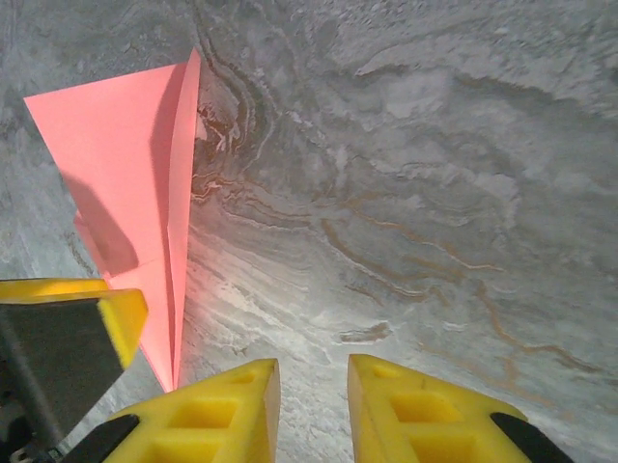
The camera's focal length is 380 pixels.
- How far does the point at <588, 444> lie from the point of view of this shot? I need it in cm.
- ~11cm
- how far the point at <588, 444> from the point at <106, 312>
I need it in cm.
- ~18cm
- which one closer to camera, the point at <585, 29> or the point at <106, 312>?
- The point at <585, 29>
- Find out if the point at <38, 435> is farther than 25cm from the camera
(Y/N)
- N
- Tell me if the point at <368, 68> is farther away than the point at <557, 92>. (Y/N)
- Y
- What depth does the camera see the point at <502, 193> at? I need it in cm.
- ~12cm
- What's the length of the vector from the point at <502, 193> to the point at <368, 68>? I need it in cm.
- ~7cm
